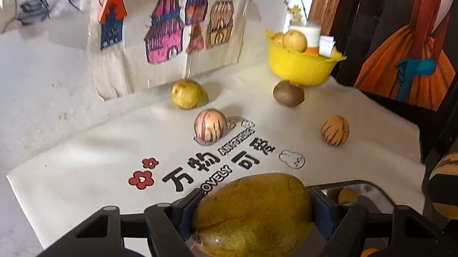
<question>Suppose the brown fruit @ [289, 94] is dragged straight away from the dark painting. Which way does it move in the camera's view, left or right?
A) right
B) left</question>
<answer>B</answer>
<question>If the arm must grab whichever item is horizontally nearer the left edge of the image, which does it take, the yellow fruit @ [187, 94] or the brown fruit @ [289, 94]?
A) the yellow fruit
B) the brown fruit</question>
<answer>A</answer>
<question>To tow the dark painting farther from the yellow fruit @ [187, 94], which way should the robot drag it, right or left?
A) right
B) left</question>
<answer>A</answer>
